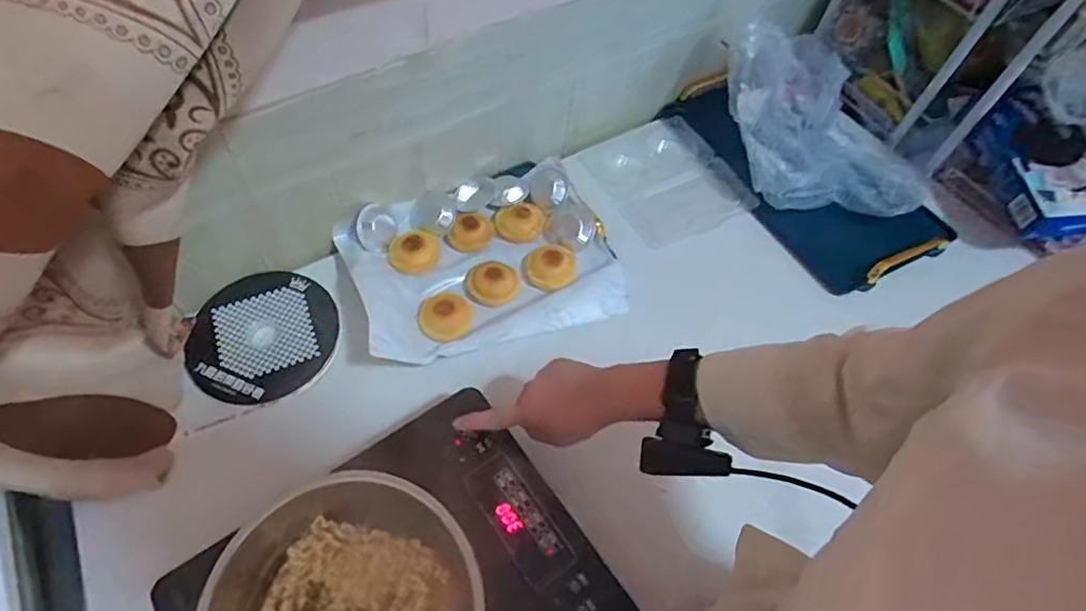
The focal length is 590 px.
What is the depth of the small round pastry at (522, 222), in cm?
81.9
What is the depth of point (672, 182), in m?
0.861
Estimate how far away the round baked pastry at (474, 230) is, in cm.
81.0
